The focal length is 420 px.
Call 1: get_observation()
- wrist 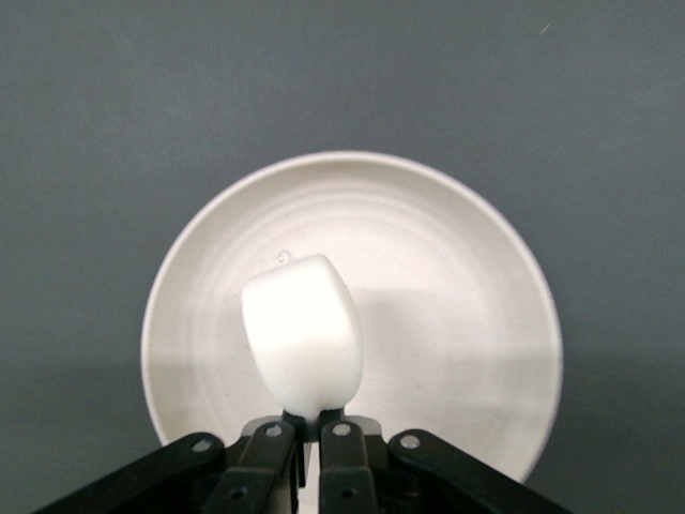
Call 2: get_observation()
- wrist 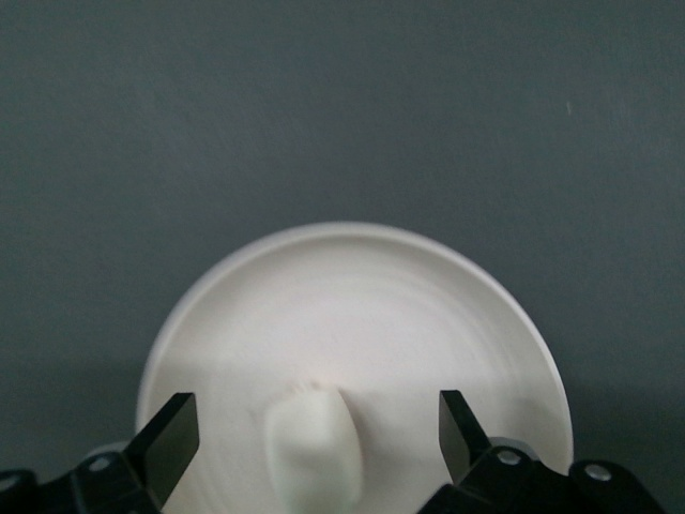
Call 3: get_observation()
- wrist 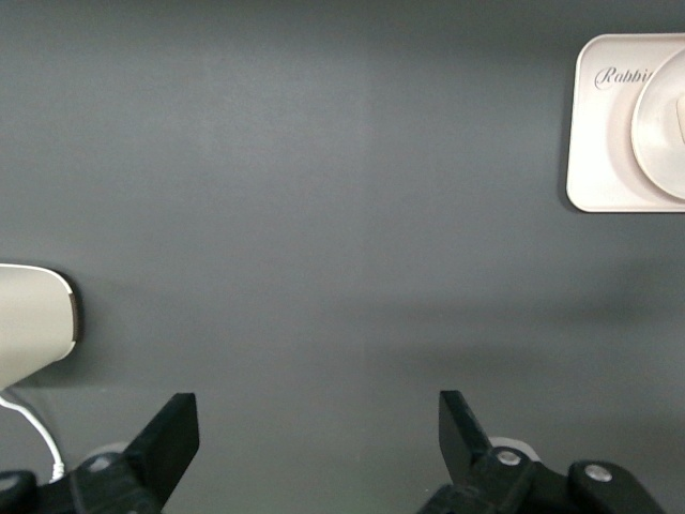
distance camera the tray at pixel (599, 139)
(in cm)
54.4
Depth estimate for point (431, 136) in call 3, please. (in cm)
54.5
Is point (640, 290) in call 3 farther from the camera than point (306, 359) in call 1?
yes
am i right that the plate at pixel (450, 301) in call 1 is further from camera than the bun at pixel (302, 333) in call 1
yes
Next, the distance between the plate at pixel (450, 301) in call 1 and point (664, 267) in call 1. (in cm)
11.0
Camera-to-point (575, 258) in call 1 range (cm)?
21.3
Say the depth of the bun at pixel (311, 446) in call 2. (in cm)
20.7
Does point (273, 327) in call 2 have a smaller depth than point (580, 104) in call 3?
yes
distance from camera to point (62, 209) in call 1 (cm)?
23.0
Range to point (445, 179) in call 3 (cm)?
55.4
